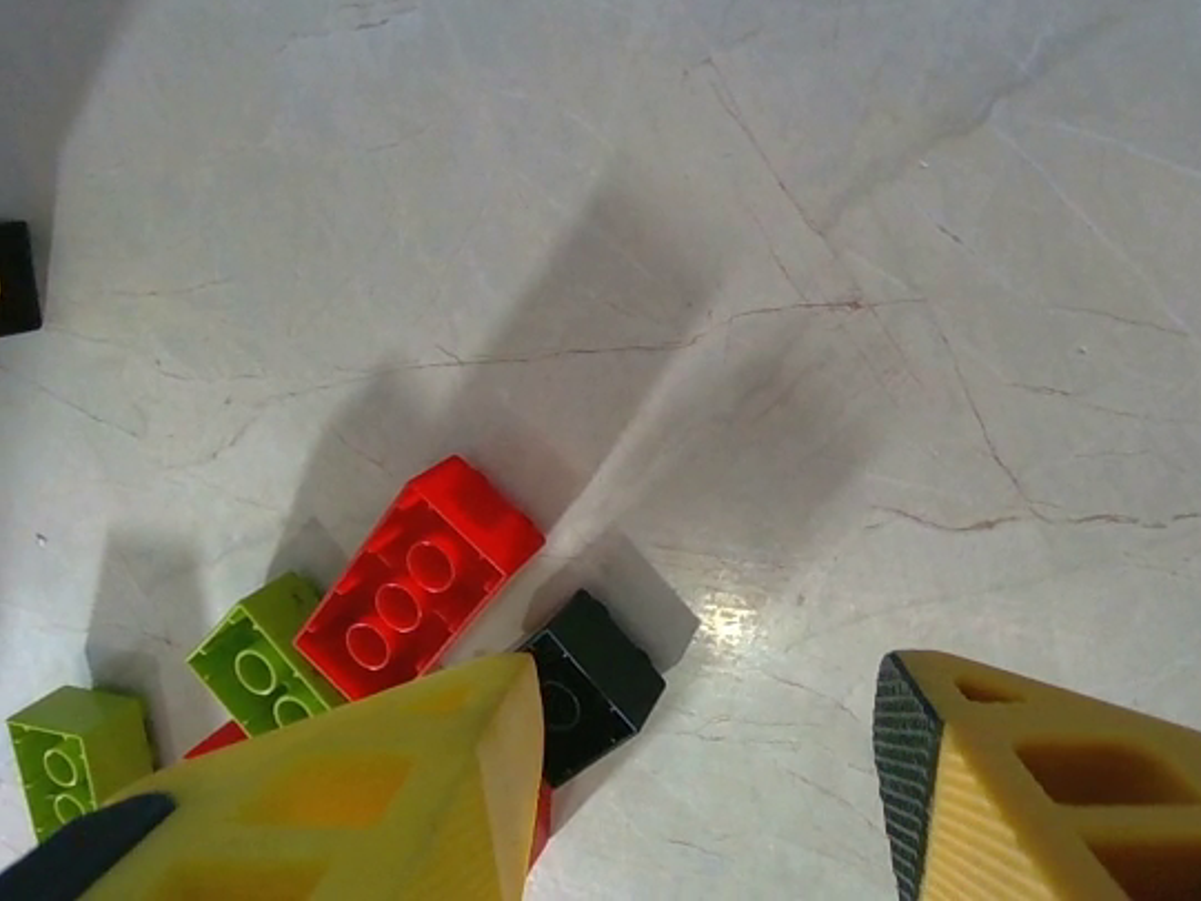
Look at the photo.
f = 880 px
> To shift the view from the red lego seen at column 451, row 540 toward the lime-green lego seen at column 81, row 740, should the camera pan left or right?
left
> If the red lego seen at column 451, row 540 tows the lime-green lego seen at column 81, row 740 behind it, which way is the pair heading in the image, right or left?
right
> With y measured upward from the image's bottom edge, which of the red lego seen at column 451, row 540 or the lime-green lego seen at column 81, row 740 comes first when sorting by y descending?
the red lego
